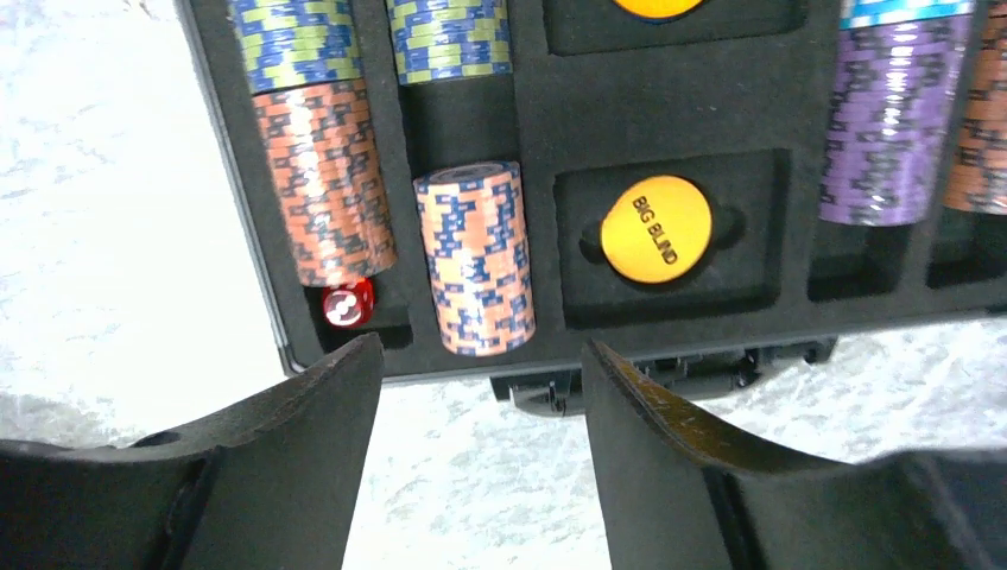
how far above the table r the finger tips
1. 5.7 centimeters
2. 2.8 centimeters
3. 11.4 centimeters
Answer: 3.
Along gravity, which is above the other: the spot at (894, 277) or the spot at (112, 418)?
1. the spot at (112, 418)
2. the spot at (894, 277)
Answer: 2.
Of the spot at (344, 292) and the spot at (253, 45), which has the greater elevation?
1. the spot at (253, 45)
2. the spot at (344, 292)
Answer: 1.
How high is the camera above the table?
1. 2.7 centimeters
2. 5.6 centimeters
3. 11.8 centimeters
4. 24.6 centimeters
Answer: 4.
